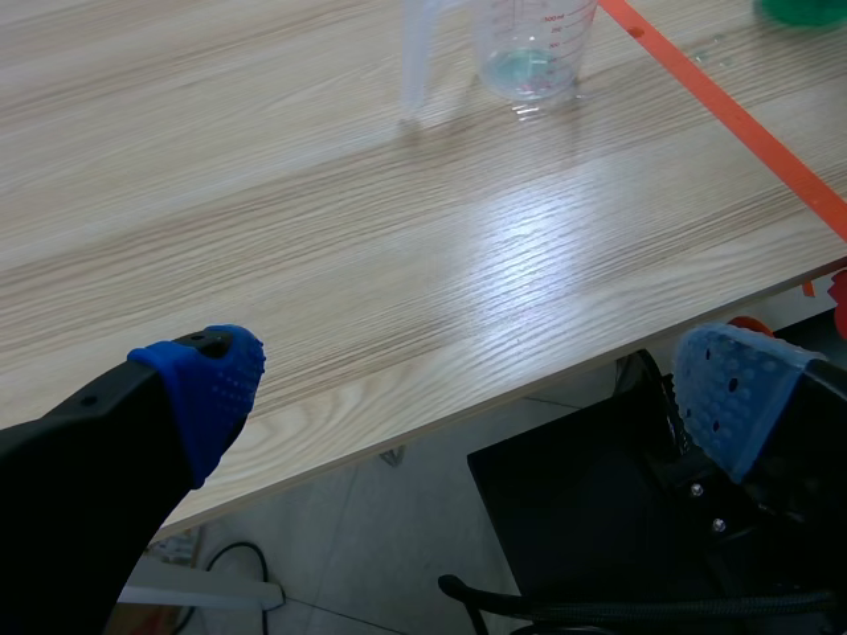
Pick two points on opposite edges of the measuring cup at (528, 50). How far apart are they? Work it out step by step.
Physical size ~ 6.9 cm
Edges: (475, 50), (582, 50)
Size in pixels = 582 - 475 = 107 px
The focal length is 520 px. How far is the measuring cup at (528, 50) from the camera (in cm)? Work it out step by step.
Depth = focal length * physical size / size in pixels = 520 * 6.9 / 107 = 33.5 cm
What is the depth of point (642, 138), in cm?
33.2
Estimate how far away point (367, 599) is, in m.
0.820
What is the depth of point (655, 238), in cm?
29.4
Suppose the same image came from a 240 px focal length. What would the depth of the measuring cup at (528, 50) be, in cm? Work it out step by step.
Depth = focal length * physical size / size in pixels = 240 * 6.9 / 107 = 15.5 cm
